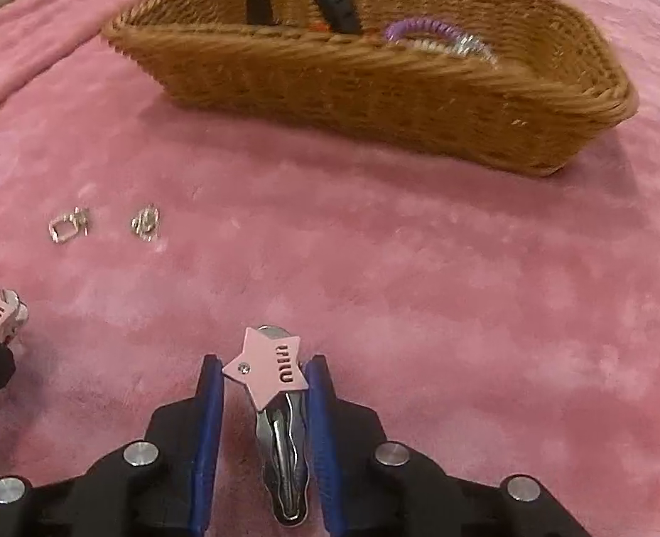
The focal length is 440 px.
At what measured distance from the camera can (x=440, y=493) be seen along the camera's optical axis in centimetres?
6.9

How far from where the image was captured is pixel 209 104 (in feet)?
0.784

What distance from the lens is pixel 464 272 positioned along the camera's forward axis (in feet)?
0.543

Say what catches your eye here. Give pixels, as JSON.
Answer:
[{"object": "purple curly hair tie", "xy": [421, 30]}]

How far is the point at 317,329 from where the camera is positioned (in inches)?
5.87

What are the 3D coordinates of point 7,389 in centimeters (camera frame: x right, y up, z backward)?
(-11.9, -4.6, -12.6)

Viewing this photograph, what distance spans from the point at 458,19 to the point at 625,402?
0.906 ft

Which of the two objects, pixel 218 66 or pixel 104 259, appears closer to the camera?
pixel 104 259

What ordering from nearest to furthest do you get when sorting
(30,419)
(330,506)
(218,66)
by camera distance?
1. (330,506)
2. (30,419)
3. (218,66)

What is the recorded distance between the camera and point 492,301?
0.157 metres

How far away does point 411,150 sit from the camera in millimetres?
215

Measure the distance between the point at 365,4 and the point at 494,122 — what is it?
187 millimetres

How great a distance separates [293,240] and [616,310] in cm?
13.9

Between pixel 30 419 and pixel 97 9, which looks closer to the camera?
pixel 30 419

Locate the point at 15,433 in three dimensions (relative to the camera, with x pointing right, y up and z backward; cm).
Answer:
(-10.7, -5.9, -11.6)

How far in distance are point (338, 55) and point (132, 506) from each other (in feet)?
0.558

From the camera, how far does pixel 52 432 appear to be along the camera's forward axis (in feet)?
0.389

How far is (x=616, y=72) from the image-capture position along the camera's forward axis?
0.162 metres
